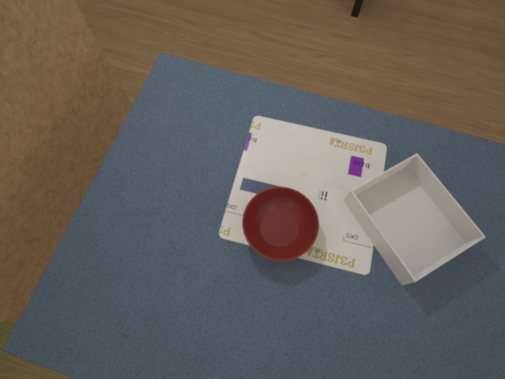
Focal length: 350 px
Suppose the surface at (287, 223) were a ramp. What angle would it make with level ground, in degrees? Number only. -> 0
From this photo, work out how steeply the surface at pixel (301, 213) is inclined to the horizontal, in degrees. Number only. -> 45
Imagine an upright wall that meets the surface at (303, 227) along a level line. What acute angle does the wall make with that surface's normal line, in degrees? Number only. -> 42
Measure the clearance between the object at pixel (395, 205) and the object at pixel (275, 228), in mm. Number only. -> 62
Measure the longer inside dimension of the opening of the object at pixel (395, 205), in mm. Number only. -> 158
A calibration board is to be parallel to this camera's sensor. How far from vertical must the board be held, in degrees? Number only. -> 69
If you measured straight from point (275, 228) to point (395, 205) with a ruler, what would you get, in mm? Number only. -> 211
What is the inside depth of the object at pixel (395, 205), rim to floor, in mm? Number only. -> 47
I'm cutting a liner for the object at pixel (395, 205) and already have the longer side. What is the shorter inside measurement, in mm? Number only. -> 130
